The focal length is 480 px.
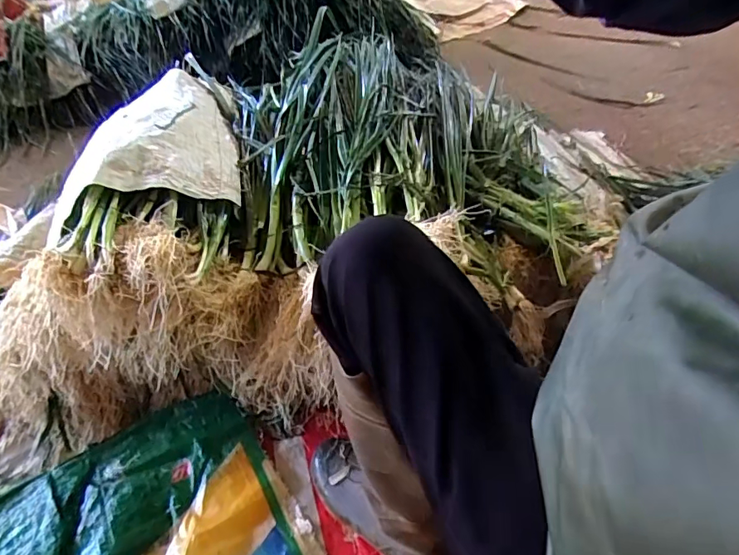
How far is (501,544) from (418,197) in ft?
1.72

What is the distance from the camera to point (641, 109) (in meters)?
1.53

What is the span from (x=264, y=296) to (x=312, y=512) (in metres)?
0.32

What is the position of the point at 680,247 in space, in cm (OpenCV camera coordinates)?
(12.2, -1.2, 18.9)

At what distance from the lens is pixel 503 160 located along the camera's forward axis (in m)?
0.85

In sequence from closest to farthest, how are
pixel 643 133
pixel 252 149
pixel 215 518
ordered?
pixel 215 518 < pixel 252 149 < pixel 643 133

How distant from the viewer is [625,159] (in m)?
1.32

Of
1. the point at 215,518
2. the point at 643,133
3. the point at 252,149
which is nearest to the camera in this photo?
the point at 215,518

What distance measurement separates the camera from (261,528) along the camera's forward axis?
654 millimetres

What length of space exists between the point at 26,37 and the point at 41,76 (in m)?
0.22

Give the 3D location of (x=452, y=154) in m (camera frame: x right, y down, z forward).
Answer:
(0.148, -0.219, 0.860)

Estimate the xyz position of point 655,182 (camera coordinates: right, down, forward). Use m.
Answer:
(0.684, -0.227, 1.148)

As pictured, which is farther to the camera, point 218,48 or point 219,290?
point 218,48

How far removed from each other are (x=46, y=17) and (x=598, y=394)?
89.05 inches

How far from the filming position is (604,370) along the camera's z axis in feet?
0.72

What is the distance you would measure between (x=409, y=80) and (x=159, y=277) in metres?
0.69

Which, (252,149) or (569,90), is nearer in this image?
(252,149)

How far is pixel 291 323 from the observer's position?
0.66 meters

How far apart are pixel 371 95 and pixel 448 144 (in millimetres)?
164

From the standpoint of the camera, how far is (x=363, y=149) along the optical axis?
772 millimetres

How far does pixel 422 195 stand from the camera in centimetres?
73.8

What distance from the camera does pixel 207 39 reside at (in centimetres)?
157.3

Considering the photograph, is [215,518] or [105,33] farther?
[105,33]
